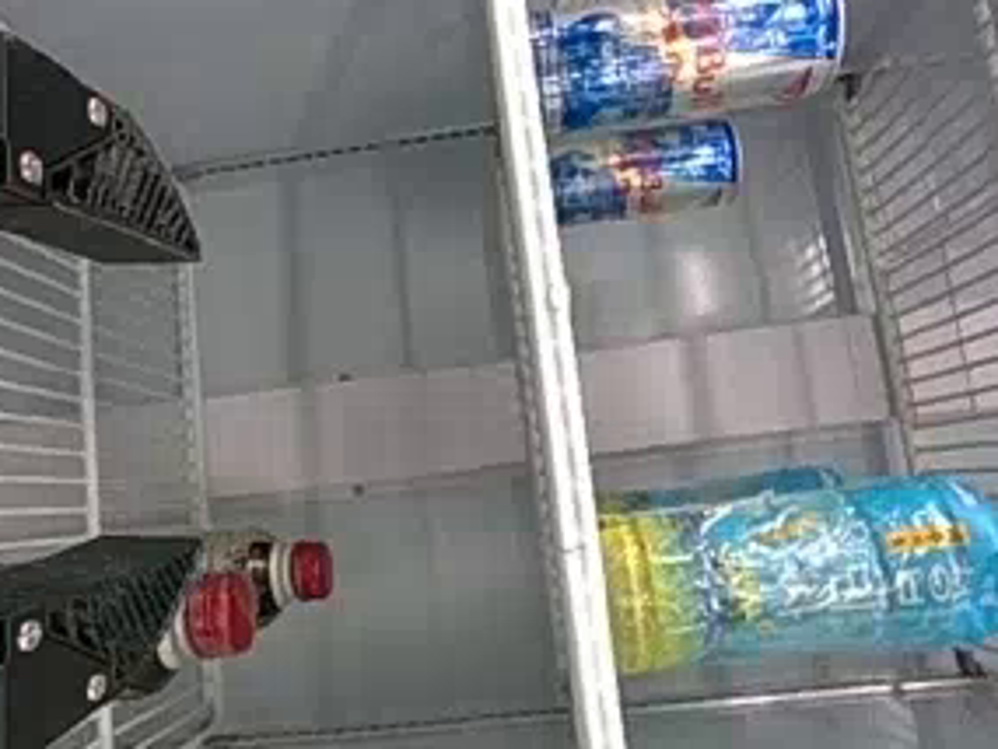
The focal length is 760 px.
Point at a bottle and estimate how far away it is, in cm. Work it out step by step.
Position in the image: (877, 565)
Edge pixels: (856, 489), (869, 650)
Apparent size = √((869 - 856)² + (650 - 489)²) = 162 px
Physical size ≈ 6.3 cm
Depth = focal length · physical size / apparent size = 760 · 6.3 / 162 = 29.6 cm
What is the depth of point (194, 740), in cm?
56.8
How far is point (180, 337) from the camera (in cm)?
64.1
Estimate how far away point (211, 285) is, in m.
0.662
